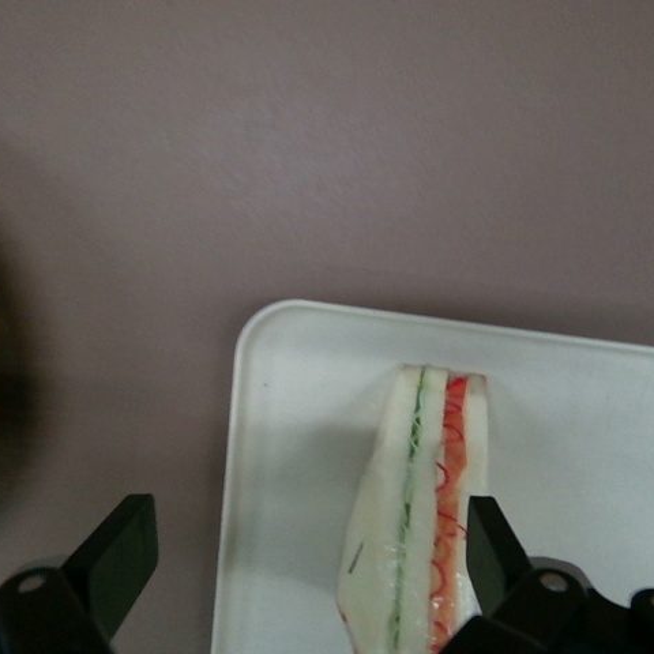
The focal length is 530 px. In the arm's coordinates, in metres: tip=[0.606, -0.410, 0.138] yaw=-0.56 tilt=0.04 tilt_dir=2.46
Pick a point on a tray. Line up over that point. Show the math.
Tray: at (624, 465)
Where the gripper would land: (340, 388)
Offset right in the image: about 0.163 m
Offset up in the image: about -0.047 m
Image right, in the arm's axes = (cos(yaw), sin(yaw)) = (cos(-0.56), sin(-0.56)) = (0.847, -0.531)
Image up, in the arm's axes = (-sin(yaw), cos(yaw)) = (0.531, 0.847)
Move = offset right * image right + offset up * image up = 0.163 * (0.847, -0.531) + (-0.047) * (0.531, 0.847) = (0.113, -0.126) m
Goal = tip + move = (0.606, -0.410) + (0.113, -0.126) = (0.719, -0.536) m
Distance to move = sqrt(0.113^2 + (-0.126)^2) = 0.169 m
Lined up before the move (within 0.02 m)? 0.169 >= 0.02, so no
